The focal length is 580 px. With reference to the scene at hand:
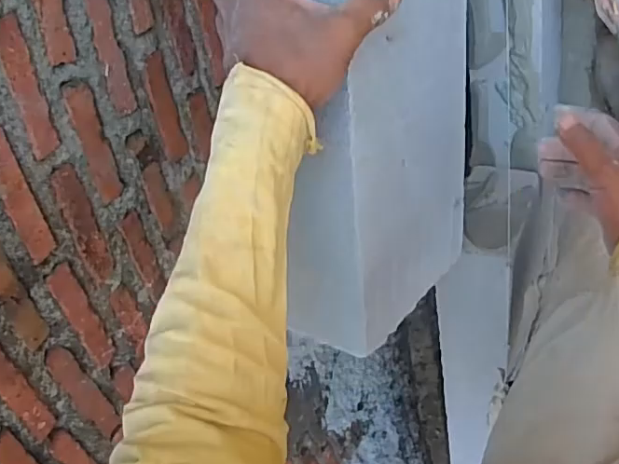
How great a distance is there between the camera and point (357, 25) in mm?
337

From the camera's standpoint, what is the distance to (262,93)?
0.326 metres

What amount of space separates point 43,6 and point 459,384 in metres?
0.750

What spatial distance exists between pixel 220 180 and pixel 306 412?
1024mm

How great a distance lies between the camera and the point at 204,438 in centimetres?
28.5

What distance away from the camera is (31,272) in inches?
24.60

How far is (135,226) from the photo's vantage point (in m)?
0.758

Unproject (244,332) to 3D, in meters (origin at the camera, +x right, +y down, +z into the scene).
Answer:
(-0.037, 0.055, 0.313)

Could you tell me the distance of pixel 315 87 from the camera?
1.099 feet

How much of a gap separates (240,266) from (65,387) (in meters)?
0.497

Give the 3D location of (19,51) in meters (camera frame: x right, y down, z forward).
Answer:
(-0.328, -0.182, 0.550)

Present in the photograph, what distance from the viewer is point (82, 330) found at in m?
0.697

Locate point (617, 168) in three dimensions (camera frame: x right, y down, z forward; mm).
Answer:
(219, -44, 367)

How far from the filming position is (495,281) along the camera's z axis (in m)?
0.666

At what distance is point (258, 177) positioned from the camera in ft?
1.054
